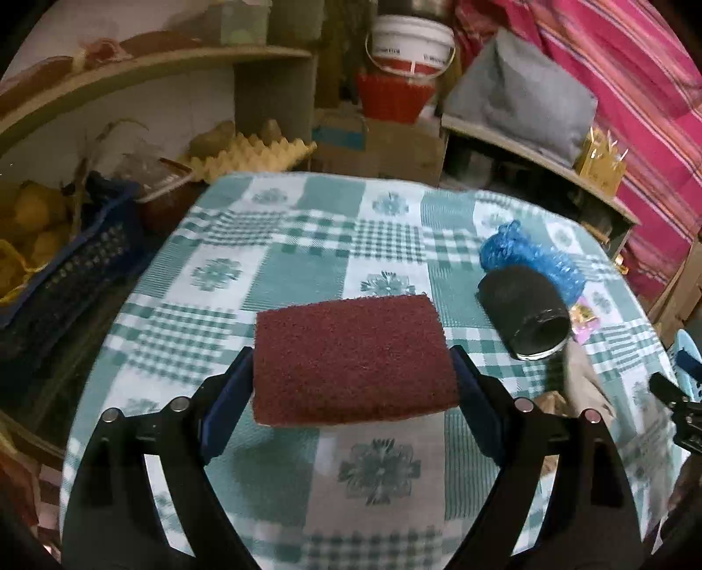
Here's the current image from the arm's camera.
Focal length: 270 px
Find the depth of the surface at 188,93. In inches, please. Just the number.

18.1

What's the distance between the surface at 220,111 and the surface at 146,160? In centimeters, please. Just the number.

37.9

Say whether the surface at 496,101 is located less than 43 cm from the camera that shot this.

no

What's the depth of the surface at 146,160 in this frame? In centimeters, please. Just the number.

33.8

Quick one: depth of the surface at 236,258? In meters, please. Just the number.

0.244

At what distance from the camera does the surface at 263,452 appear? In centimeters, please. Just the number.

13.0

